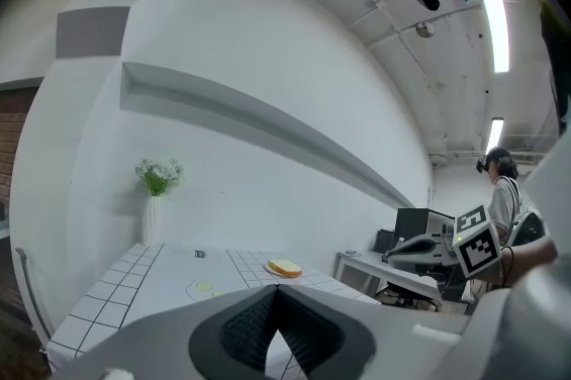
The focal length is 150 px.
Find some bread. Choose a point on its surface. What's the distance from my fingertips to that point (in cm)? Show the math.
Where the fingertips would meet: at (289, 282), depth ≈ 11.0 cm
Bread: at (286, 268), depth ≈ 59.5 cm
Forward = object depth − fingertip depth = 59.5 − 11.0 = 48.5 cm
Right of the fingertips ≈ 2.2 cm
Down from the fingertips ≈ 17.3 cm
Total distance = √(forward² + right² + down²) = √(48.5² + 2.2² + 17.3²) = 51.5 cm
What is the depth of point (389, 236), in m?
1.454
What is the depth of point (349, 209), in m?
1.218
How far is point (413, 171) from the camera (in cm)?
187.3
